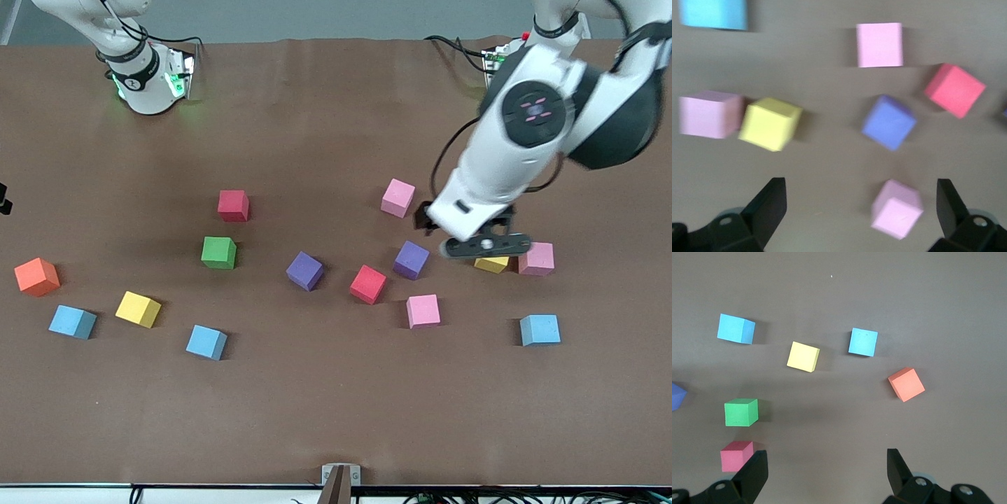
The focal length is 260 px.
Left or right of the gripper: the pink cube at column 896, row 208? Right.
gripper pushed 10 centimetres where it points... still short of the pink cube at column 896, row 208? Write 1 for yes and 0 for no. 1
wrist cam: the pink cube at column 896, row 208 above or below the jaws' center line, how far
No need to be exact. Write numbers in words. Down by fifteen centimetres.
